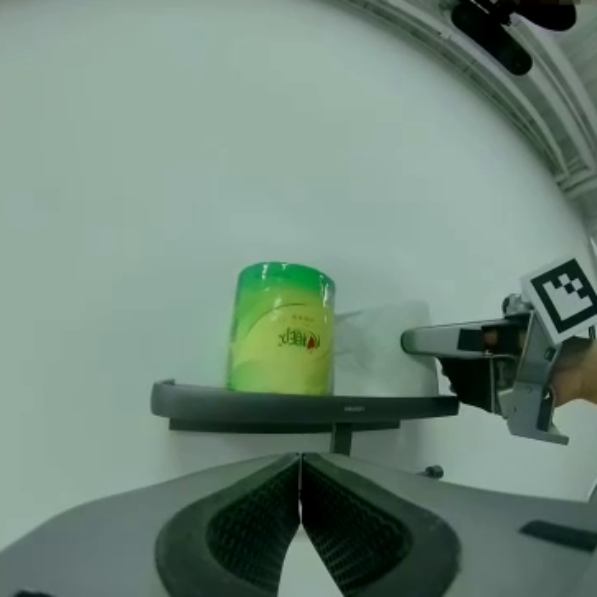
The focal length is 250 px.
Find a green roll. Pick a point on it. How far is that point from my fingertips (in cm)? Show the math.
Where the fingertips would meet: pixel (315, 446), depth ≈ 11.0 cm
Green roll: pixel (284, 302), depth ≈ 18.4 cm
Ahead = object depth - fingertip depth = 18.4 - 11.0 = 7.4 cm
Right of the fingertips ≈ -1.8 cm
Down from the fingertips ≈ -7.6 cm
Straight-line distance = √(ahead² + right² + down²) = √(7.4² + (-1.8)² + (-7.6)²) = 10.8 cm
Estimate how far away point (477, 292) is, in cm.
41.7
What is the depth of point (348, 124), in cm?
36.8
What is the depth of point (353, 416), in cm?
18.3
